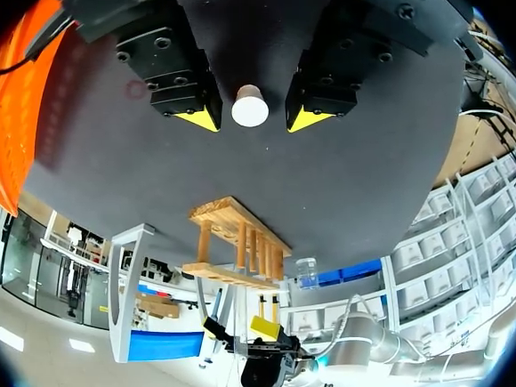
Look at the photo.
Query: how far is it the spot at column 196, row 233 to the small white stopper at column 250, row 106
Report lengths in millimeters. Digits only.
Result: 262
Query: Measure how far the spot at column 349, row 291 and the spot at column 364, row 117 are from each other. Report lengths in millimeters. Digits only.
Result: 2401
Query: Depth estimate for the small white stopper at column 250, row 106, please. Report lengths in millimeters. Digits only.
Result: 99
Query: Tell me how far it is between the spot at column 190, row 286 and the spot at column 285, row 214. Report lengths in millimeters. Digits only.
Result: 3198
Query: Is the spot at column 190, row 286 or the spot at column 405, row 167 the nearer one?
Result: spot at column 405, row 167
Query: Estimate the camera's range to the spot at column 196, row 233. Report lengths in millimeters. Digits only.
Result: 308
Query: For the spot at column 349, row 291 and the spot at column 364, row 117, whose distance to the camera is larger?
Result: spot at column 349, row 291
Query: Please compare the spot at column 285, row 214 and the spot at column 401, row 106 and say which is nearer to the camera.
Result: spot at column 401, row 106
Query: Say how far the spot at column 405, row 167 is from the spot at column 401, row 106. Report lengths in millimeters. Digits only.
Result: 98
